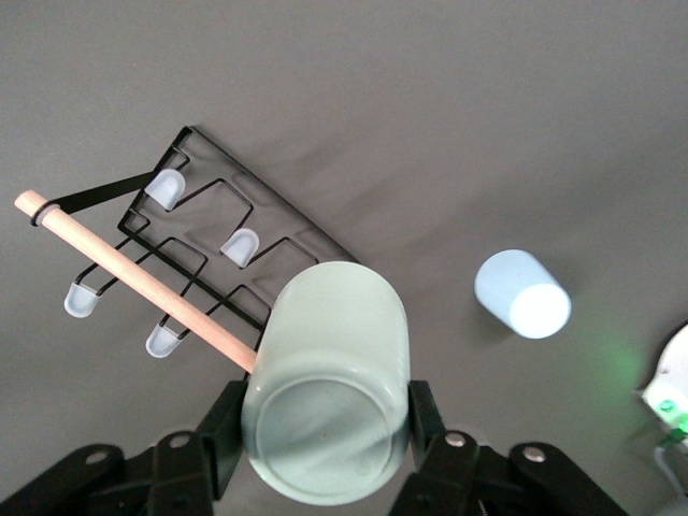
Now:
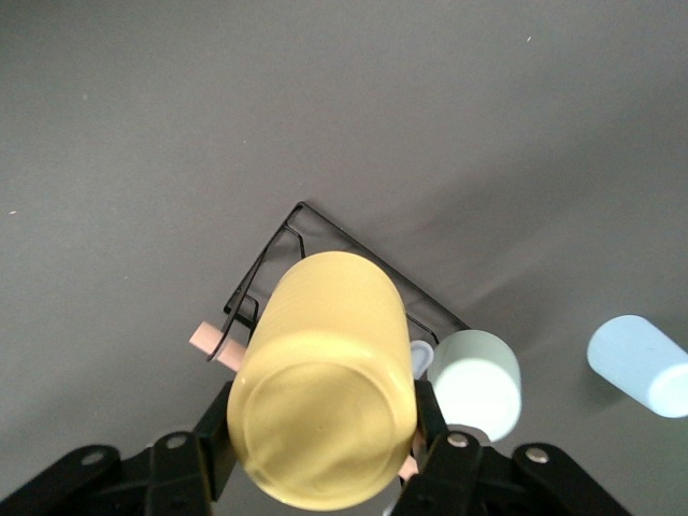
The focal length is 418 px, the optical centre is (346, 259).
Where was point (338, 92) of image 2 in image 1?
[219, 19]
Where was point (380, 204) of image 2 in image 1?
[264, 131]
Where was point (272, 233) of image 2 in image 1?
[160, 154]
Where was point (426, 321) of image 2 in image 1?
[312, 249]
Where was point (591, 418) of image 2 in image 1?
[483, 354]
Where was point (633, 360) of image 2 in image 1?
[504, 286]
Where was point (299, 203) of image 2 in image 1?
[187, 127]
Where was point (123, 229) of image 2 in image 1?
[20, 147]
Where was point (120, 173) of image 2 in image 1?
[14, 91]
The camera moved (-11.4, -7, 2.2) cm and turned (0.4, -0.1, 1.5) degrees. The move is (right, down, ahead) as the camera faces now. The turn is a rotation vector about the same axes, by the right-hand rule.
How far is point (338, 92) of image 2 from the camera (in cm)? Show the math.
Match in image 1: (219, 19)
Lens distortion: small
Corrected for the turn = (219, 19) rotated by (-0.4, 0.1, -1.5) degrees = (214, 26)
Shift in x = 214 - 338 = -124 px
Pixels from centre = 214 - 346 = -132 px
Depth = (focal length · move right - pixels from centre · move ahead) / shift = (418 · (-11.4) - (-132) · 2.2) / (-124) = (-4765.2 - (-290.4)) / (-124) = -4474.8 / (-124) = 36.1 cm
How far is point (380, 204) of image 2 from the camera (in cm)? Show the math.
Match in image 1: (264, 131)
Lens distortion: small
Corrected for the turn = (264, 131) rotated by (-0.4, 0.1, -1.5) degrees = (262, 136)
Shift in x = 262 - 380 = -118 px
Pixels from centre = 262 - 346 = -84 px
Depth = (focal length · move right - pixels from centre · move ahead) / shift = (418 · (-11.4) - (-84) · 2.2) / (-118) = (-4765.2 - (-184.8)) / (-118) = -4580.4 / (-118) = 38.8 cm
